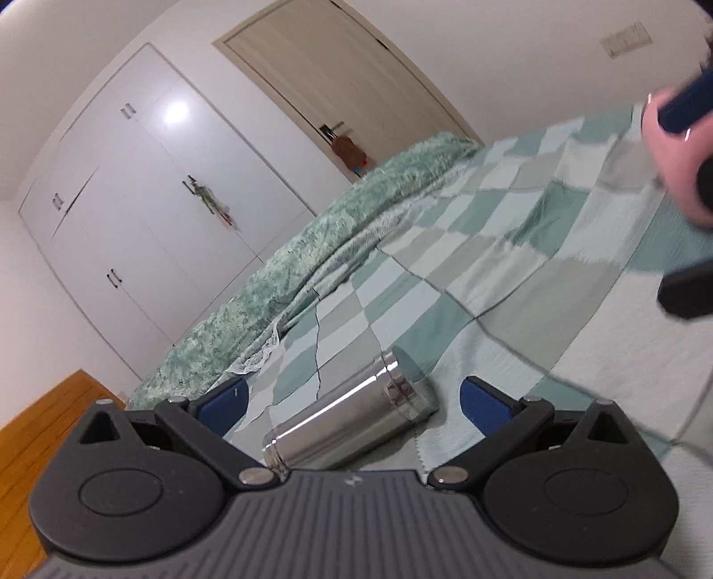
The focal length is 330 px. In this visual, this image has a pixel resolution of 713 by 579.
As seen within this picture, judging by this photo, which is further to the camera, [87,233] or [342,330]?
[87,233]

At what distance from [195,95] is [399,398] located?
88.09 inches

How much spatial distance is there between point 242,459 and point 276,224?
1964 mm

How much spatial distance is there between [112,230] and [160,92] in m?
0.972

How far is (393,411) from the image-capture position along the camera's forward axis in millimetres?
229

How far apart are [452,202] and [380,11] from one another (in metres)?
1.909

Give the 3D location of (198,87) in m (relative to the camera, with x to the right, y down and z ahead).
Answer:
(-1.012, -1.331, 1.665)

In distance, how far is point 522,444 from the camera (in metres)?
0.071

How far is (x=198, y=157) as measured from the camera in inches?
69.46

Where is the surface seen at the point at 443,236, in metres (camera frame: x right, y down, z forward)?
(0.143, -0.098, 0.532)

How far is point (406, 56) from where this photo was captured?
5.991ft

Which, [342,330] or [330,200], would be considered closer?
[342,330]

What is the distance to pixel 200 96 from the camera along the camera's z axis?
5.517 feet

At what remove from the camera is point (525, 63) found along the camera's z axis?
1180 millimetres

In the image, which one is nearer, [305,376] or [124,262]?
[305,376]

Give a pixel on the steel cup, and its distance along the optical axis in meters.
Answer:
(350, 422), 0.238 meters

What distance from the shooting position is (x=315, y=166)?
189.6 cm

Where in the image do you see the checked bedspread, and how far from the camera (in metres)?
(513, 250), 0.323 metres

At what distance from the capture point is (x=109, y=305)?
183.0cm
